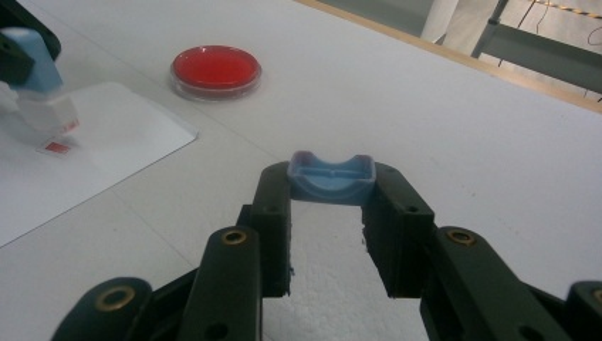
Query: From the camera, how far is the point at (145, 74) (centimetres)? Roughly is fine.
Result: Approximately 28 centimetres.
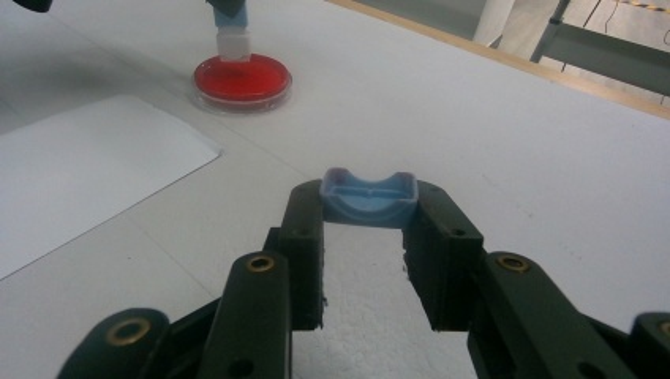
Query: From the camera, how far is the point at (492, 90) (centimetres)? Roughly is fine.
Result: Approximately 33 centimetres.
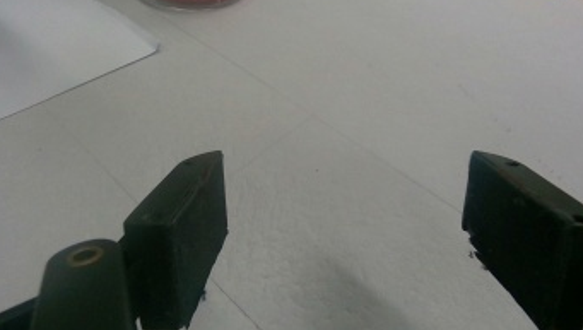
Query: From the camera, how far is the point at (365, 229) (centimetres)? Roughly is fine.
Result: Approximately 15 centimetres.
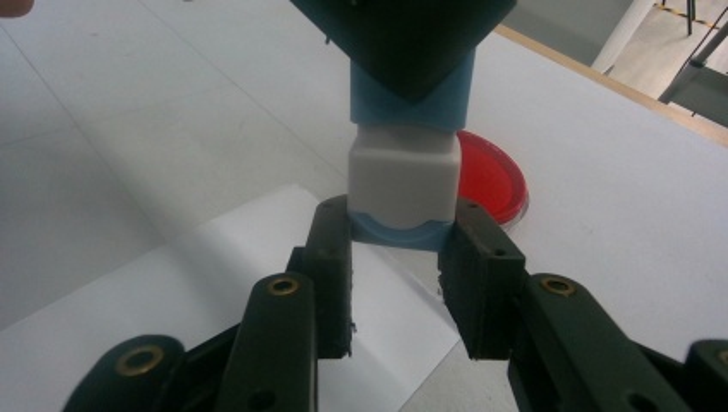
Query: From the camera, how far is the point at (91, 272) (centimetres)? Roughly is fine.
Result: Approximately 14 centimetres.
